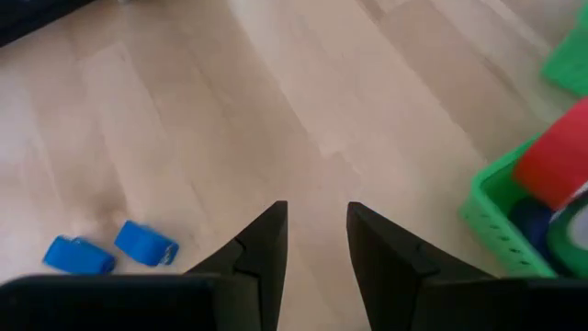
- distance camera the surface at (319, 154)
[centimeters]
= 21.5
- Distance from camera to the surface at (406, 206): does it exceed 43cm?
= No.
- Depth-wise, the surface at (214, 118) or the surface at (268, 227): which comes first?
= surface at (268, 227)
- Length of the straight line joining the surface at (586, 142) and the surface at (268, 227) (centimeters)?
= 13.8
- Does the surface at (77, 130) fall at a range of less than 12cm from the camera?
= No.
- Of the two, the surface at (49, 152) and the surface at (586, 142), which one is farther back?
= surface at (49, 152)
